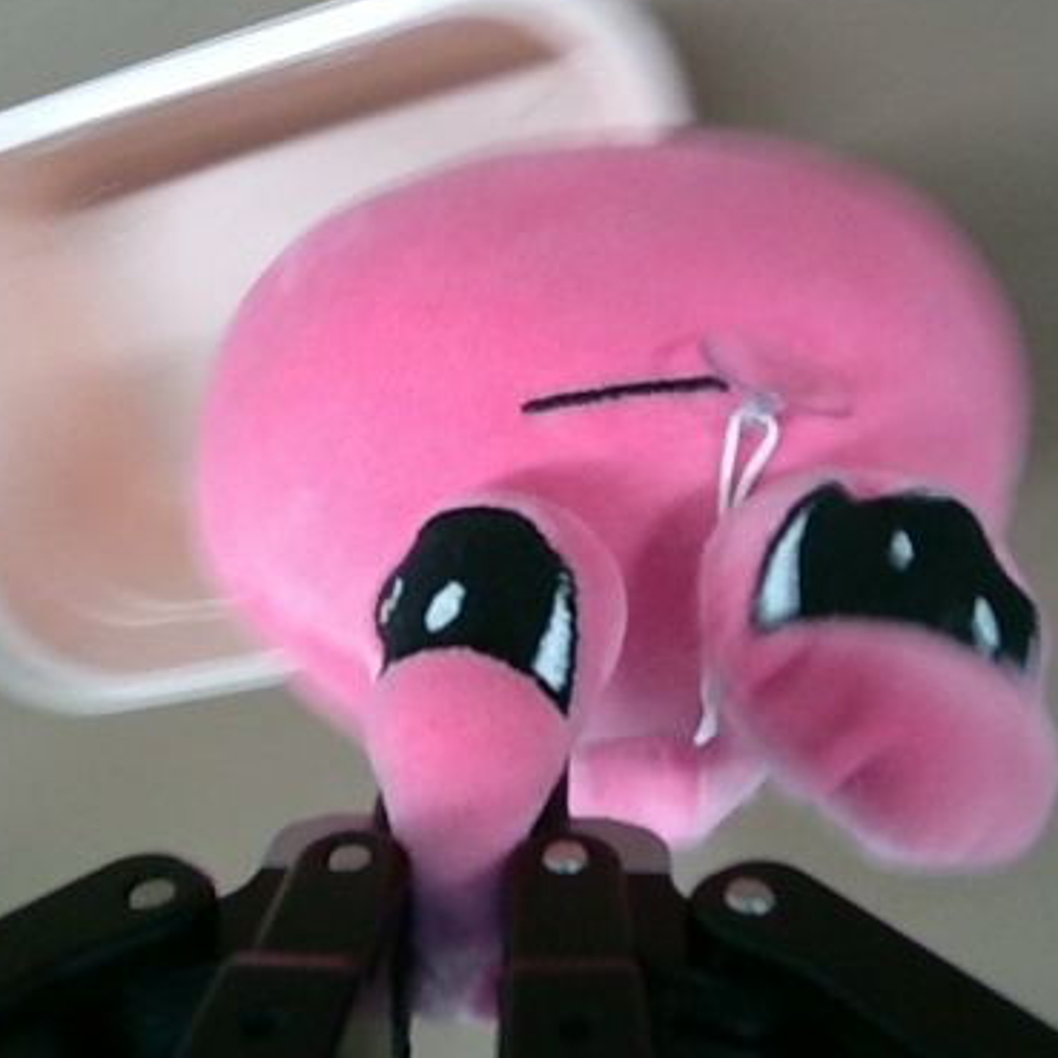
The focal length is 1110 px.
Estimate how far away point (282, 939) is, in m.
0.104
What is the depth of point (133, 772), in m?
0.619
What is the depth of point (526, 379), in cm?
21.3
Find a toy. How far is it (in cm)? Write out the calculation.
Location: (606, 463)
Opposite edges: (527, 152), (719, 821)
Size in the image = √((719 − 527)² + (821 − 152)²) = 696 px
Real size ≈ 14.1 cm
Distance from the camera = focal length × real size ÷ size in the image = 1110 × 14.1 ÷ 696 = 22.5 cm
